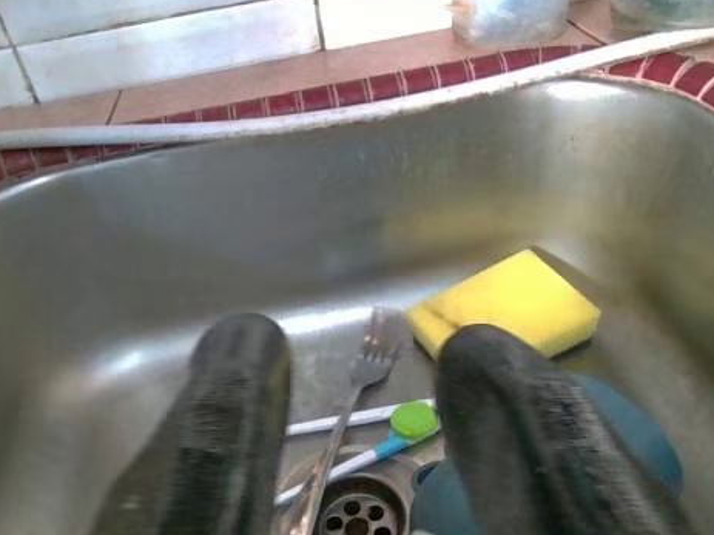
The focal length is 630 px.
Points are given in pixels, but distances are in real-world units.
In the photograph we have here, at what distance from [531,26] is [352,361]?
0.214 meters

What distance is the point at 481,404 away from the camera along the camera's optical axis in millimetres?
85

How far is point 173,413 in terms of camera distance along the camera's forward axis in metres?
0.074

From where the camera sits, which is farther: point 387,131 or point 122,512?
point 387,131

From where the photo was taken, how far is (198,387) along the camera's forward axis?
0.255 ft

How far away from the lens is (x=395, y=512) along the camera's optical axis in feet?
1.035

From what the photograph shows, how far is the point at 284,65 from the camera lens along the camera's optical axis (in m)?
0.385

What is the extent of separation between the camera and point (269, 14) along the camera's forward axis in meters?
0.382

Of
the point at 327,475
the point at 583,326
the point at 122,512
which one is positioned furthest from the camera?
the point at 583,326

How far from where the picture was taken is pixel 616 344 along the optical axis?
36.2 cm

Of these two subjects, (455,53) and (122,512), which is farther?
(455,53)

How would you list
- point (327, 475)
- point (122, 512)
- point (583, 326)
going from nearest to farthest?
1. point (122, 512)
2. point (327, 475)
3. point (583, 326)

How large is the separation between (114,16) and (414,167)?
0.199 m

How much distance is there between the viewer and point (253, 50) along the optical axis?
15.38 inches

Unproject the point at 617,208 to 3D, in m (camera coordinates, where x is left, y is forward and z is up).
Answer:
(-0.143, 0.354, 0.032)

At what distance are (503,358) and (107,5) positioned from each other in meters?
0.365

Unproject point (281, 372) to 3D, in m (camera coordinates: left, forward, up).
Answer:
(0.011, 0.089, -0.015)

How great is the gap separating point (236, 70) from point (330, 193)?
0.341 ft

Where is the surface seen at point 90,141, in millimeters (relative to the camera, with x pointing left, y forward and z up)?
(142, 327, 67)

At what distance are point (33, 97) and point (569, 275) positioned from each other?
350 millimetres

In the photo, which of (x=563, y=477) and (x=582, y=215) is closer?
(x=563, y=477)

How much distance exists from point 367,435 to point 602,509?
290 mm

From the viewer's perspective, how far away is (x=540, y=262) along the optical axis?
1.279ft
